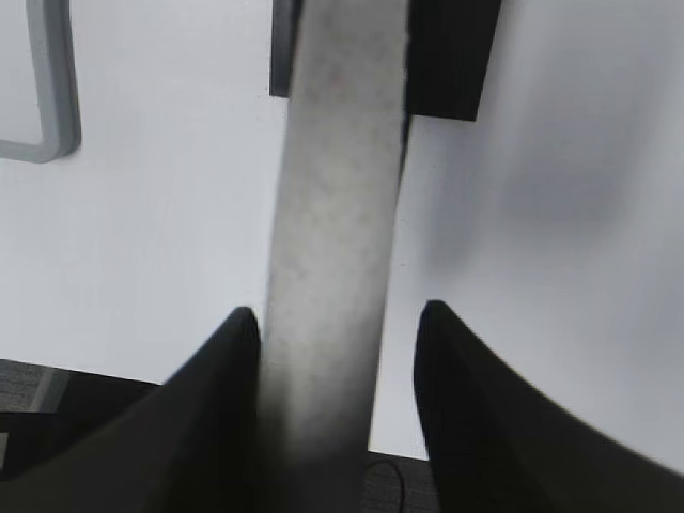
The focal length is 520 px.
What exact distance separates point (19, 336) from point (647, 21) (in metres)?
0.311

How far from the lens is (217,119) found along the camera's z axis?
20.9 cm

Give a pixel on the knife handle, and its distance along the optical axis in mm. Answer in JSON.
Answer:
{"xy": [331, 246], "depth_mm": 71}

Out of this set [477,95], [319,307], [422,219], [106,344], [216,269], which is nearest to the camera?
[319,307]

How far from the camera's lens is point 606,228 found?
21.1cm

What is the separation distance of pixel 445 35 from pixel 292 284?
139 mm

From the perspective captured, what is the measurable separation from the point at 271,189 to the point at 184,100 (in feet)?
0.159

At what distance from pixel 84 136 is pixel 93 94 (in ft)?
0.062

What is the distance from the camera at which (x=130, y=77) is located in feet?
0.671

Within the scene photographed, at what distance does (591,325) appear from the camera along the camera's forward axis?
0.233 m

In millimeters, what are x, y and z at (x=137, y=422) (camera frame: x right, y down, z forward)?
(-29, 26, 75)

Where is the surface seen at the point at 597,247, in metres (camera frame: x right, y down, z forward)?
(0.104, 0.004, 0.215)

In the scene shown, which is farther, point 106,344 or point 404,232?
point 106,344

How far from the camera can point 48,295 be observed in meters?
0.259

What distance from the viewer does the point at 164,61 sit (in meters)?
0.200

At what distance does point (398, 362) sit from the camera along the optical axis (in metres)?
0.255

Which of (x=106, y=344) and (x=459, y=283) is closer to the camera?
(x=459, y=283)

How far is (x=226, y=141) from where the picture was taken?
0.697ft
